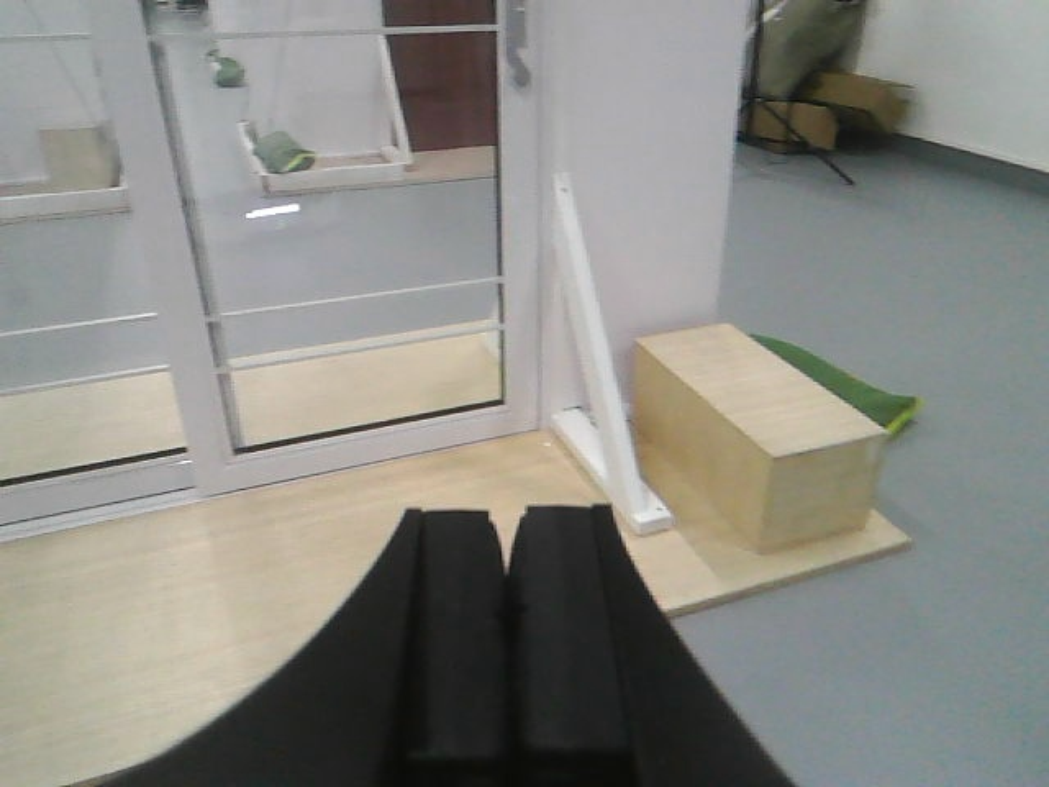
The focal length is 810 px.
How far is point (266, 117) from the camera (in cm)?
134.1
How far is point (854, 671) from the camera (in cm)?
122.1
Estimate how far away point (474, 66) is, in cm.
143.0
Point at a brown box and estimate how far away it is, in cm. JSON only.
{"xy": [781, 454], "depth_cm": 133.8}
